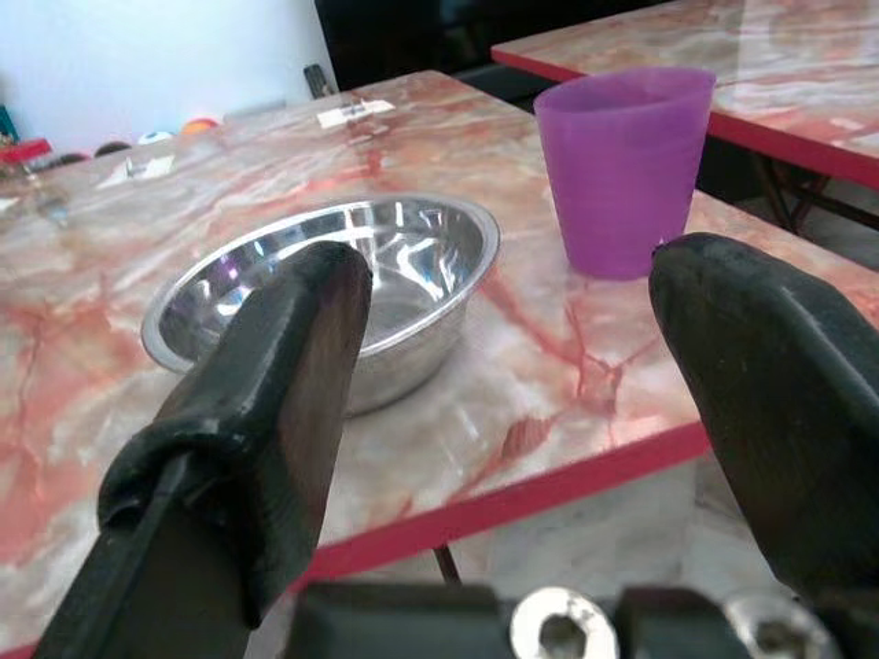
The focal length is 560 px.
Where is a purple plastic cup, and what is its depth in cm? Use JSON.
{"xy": [625, 170], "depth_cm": 24.7}
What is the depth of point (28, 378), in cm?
31.9
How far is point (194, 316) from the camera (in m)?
0.269
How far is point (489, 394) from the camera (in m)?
0.235
